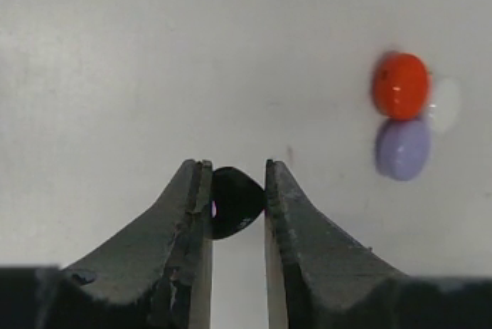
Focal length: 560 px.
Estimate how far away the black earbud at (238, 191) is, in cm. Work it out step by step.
Real size ~ 1.6 cm
Edges: (238, 170), (238, 231)
Size in the image = 231 - 170 = 61 px
Depth = focal length * real size / size in the image = 560 * 1.6 / 61 = 14.7 cm
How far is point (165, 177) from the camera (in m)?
0.308
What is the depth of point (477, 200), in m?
0.541
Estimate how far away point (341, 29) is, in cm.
37.9
